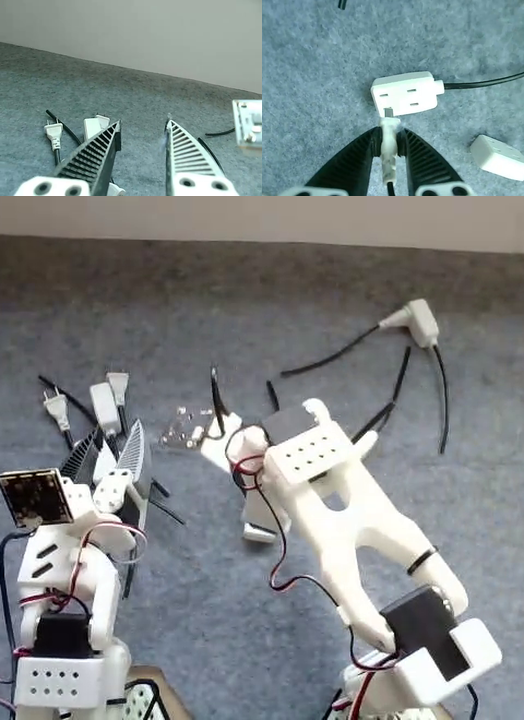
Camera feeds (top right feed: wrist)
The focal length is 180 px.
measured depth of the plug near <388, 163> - 118 mm.
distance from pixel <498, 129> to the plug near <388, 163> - 120 mm.
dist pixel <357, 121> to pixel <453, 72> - 96 mm.
